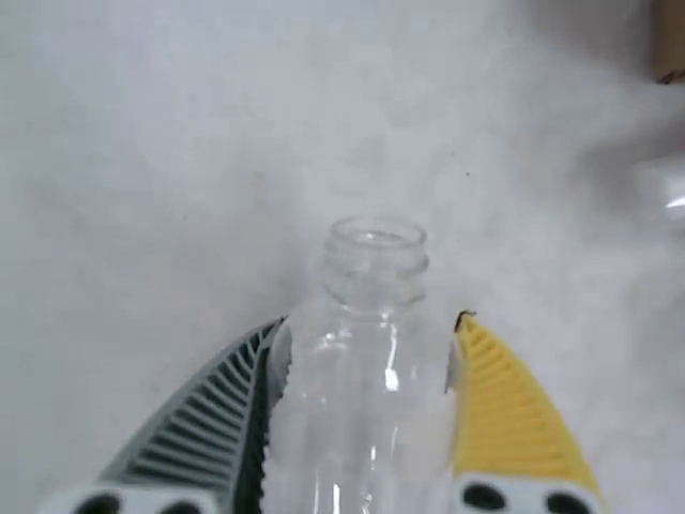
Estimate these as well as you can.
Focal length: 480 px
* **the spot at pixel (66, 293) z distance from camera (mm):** 148
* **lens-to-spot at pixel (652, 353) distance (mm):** 135
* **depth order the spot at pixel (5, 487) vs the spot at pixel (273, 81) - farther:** spot at pixel (5, 487)
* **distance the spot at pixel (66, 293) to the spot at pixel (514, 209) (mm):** 134
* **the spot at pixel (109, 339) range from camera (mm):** 149
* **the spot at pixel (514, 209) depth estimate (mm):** 132
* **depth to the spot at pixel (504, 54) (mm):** 126
